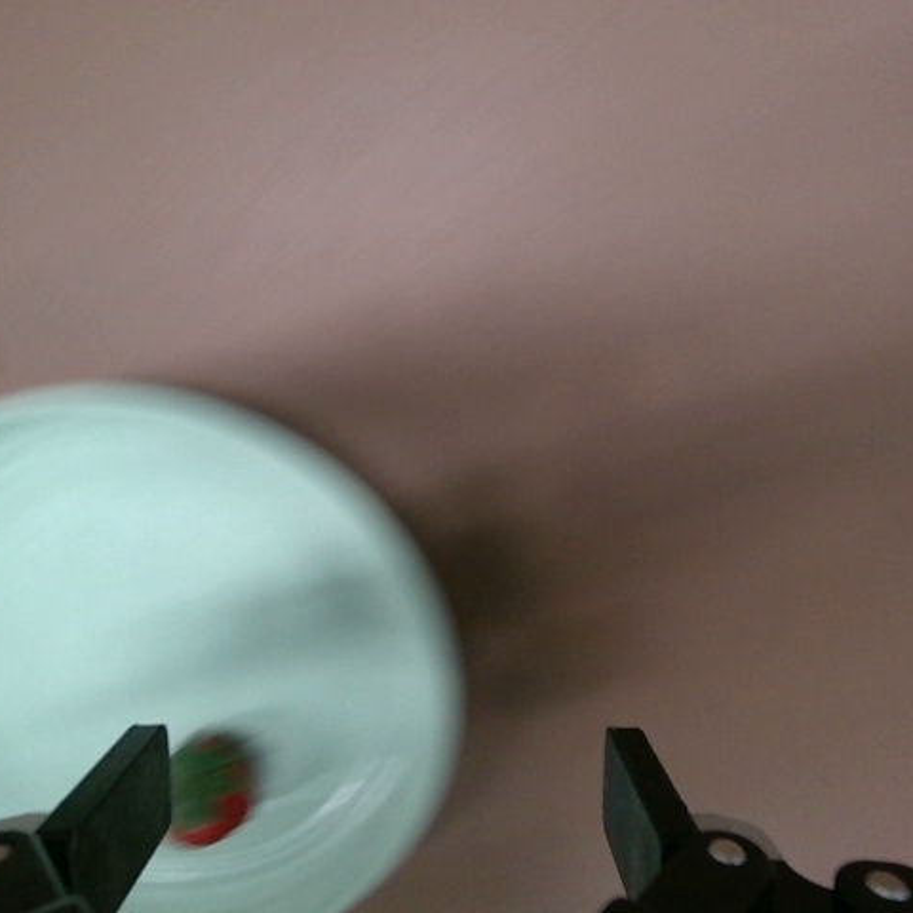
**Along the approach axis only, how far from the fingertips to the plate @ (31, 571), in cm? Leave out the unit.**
7.2

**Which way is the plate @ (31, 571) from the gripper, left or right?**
left

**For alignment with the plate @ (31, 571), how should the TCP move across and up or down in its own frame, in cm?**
left 11.9, then up 2.2

